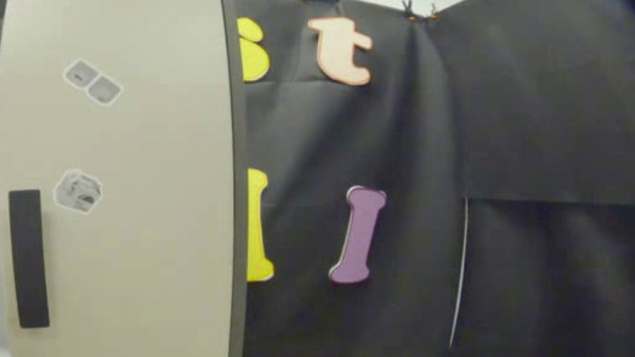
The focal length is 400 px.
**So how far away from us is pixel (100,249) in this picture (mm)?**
I'd estimate 347 mm.

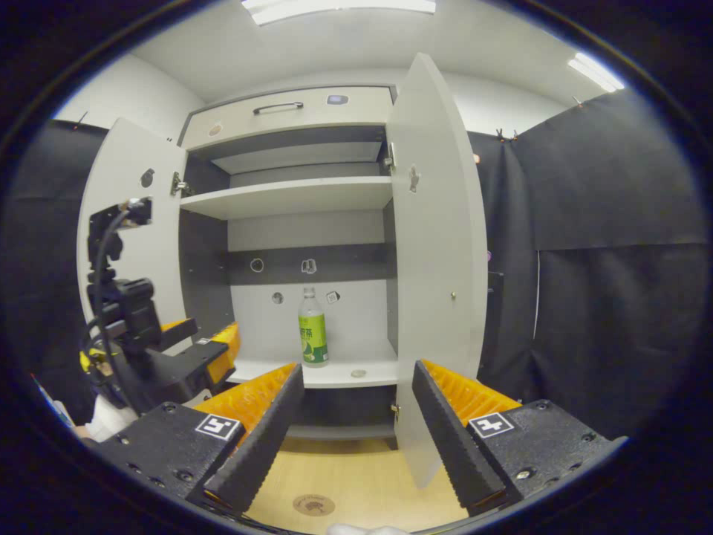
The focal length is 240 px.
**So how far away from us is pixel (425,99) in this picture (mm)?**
I'd estimate 211 mm.

